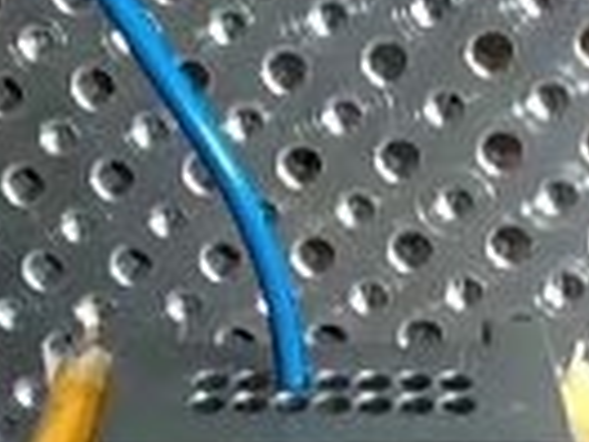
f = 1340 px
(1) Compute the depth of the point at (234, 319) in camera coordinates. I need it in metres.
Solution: 0.285 m
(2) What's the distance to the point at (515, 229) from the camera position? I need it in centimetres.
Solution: 26.8 cm
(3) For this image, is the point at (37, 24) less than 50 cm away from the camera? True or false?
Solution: True
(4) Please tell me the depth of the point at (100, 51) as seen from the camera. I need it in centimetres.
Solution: 26.8 cm
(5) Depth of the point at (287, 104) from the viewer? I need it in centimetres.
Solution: 26.4 cm
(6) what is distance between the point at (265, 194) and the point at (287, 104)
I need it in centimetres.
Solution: 2.0 cm
